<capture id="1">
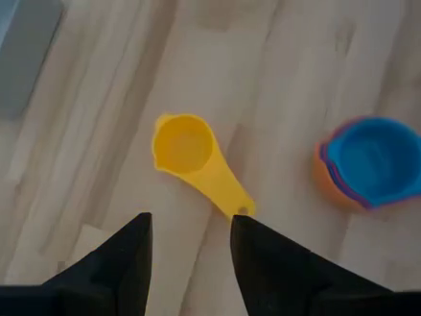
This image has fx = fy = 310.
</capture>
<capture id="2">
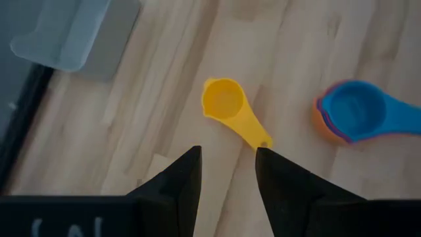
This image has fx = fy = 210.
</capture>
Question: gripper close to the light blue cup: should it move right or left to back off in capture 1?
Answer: left

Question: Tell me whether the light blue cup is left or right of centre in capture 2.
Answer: right

